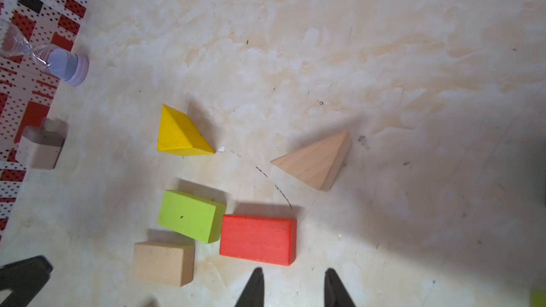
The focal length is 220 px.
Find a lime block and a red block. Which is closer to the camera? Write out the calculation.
Lime block: at (189, 215), depth ≈ 18.6 cm
Red block: at (258, 238), depth ≈ 16.2 cm
Compare the depths: 16.2 < 18.6
Answer: red block
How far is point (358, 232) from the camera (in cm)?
15.3
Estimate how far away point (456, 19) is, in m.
0.152
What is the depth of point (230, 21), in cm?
22.5
